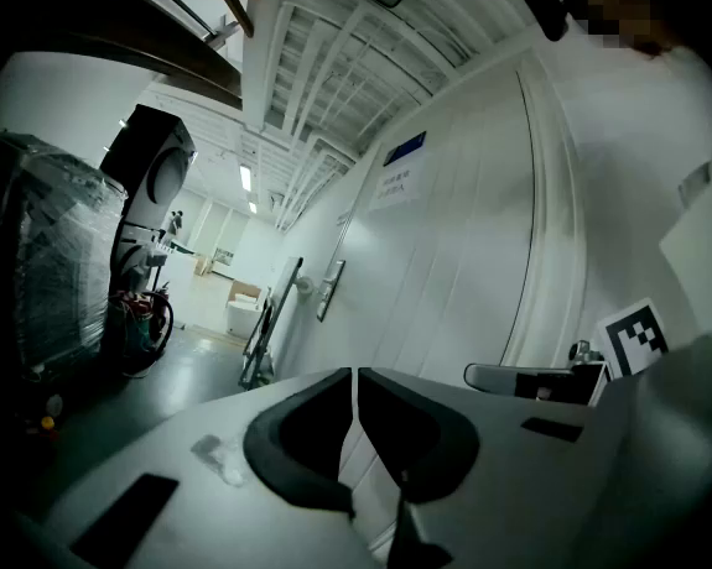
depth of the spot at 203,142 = 2.201 meters.
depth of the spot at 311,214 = 2.613 meters.
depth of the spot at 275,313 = 1.168 meters.
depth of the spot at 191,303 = 2.895 meters.
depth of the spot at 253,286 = 3.468 meters.
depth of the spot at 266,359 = 1.632 meters.
